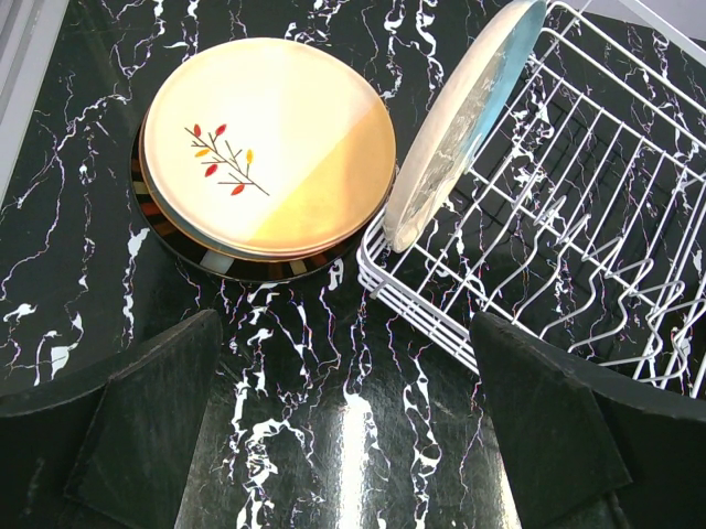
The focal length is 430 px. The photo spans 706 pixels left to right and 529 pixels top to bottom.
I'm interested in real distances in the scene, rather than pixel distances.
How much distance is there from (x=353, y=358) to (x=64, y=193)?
0.960 feet

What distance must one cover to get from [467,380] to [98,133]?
41.2 cm

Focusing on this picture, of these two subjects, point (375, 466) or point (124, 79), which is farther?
point (124, 79)

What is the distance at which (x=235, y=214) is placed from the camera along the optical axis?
340 millimetres

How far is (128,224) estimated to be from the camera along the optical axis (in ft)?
1.236

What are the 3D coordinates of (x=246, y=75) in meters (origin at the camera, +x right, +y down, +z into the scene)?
(-0.095, -0.170, 0.376)

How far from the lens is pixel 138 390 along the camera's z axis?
8.9 centimetres

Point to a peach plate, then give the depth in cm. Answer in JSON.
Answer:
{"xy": [268, 144], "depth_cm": 36.3}

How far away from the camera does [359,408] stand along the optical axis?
1.228ft

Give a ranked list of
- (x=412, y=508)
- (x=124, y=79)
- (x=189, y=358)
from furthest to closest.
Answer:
(x=124, y=79) > (x=412, y=508) > (x=189, y=358)

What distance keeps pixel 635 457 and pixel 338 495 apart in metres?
0.331

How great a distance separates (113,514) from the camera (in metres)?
0.081

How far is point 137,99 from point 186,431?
396mm

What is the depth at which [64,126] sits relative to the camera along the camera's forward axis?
38.9 centimetres

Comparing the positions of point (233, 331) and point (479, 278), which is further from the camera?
point (479, 278)

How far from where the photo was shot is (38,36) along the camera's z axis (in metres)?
0.415

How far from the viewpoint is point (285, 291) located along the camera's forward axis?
38.9 cm

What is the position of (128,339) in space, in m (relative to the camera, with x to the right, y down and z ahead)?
(-0.186, 0.059, 0.351)
